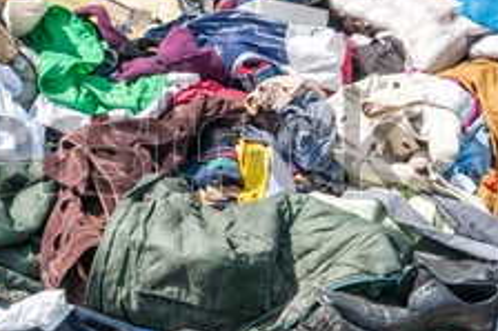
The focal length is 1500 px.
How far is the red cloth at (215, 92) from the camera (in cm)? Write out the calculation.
Edges: (173, 97), (248, 93)
Actual size ~ 27.7 cm
Size in the image = sqrt((248 - 173)**2 + (97 - 93)**2) = 75 px
Depth = focal length * actual size / size in the image = 1500 * 27.7 / 75 = 554.0 cm
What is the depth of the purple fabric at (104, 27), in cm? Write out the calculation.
Edges: (84, 6), (127, 51)
Actual size ~ 24.3 cm
Size in the image = sqrt((127 - 84)**2 + (51 - 6)**2) = 62 px
Depth = focal length * actual size / size in the image = 1500 * 24.3 / 62 = 587.9 cm
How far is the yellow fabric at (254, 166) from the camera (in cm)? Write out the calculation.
Edges: (251, 139), (251, 202)
Actual size ~ 21.3 cm
Size in the image = 202 - 139 = 63 px
Depth = focal length * actual size / size in the image = 1500 * 21.3 / 63 = 507.1 cm
